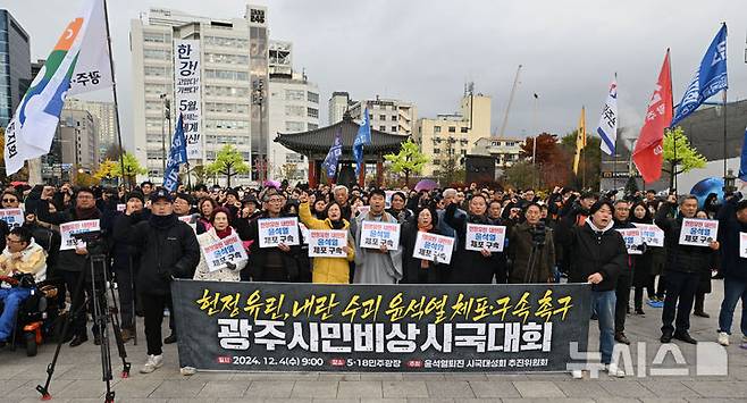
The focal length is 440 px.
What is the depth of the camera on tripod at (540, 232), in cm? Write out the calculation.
Endpoints: (541, 221), (537, 245)
True size ≈ 28.8 cm
Size in pixels = √((541 − 537)² + (245 − 221)²) = 24 px
Depth = focal length × true size / size in pixels = 440 × 28.8 / 24 = 528.0 cm
